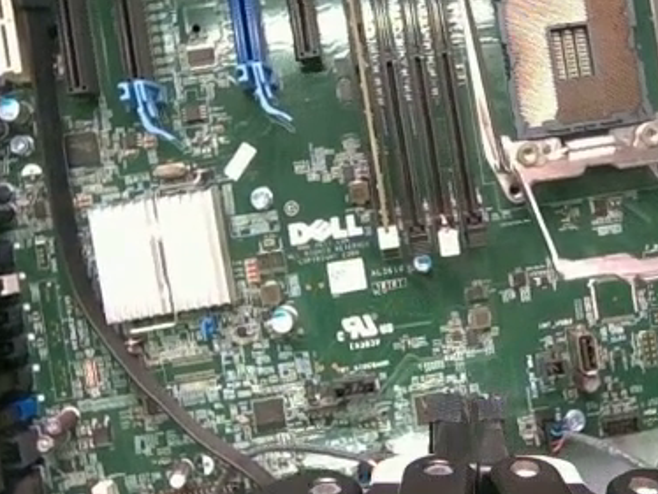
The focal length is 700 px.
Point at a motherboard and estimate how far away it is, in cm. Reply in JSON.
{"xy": [421, 111], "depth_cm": 25.3}
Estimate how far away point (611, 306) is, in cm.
25.9
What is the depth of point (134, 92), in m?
0.238
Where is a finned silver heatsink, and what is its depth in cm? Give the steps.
Location: (162, 262)
Edge pixels: (95, 267), (225, 245)
Size in pixels = √((225 − 95)² + (267 − 245)²) = 132 px
True size ≈ 4.6 cm
Depth = focal length × true size ÷ size in pixels = 700 × 4.6 ÷ 132 = 24.4 cm
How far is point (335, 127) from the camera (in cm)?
25.5
